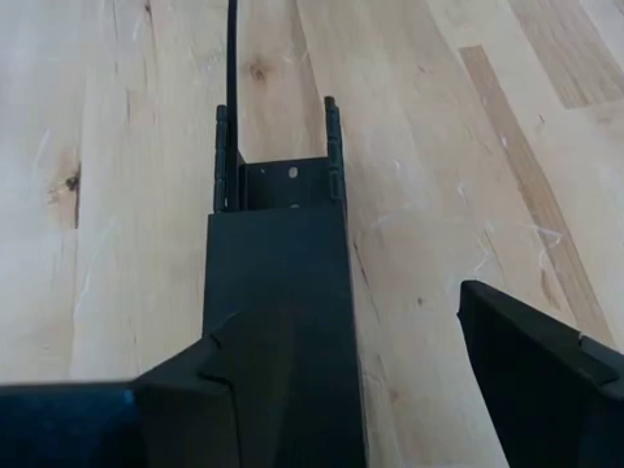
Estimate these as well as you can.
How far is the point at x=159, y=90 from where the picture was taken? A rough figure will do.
It's 10 inches away.
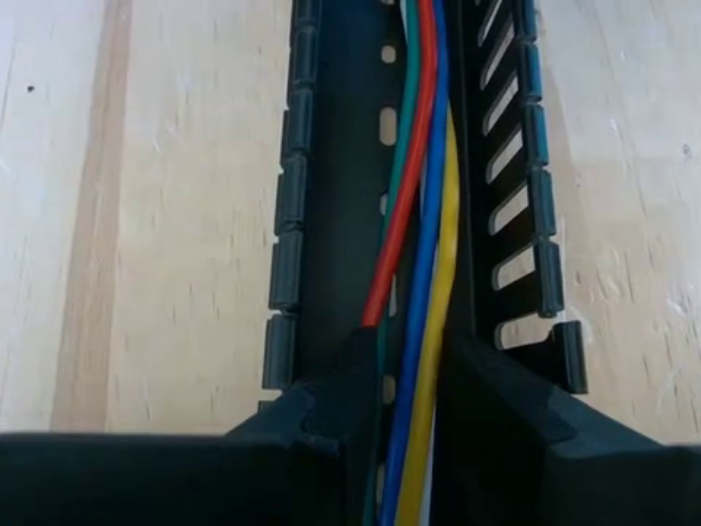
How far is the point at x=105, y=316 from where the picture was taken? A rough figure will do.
It's 5 inches away.
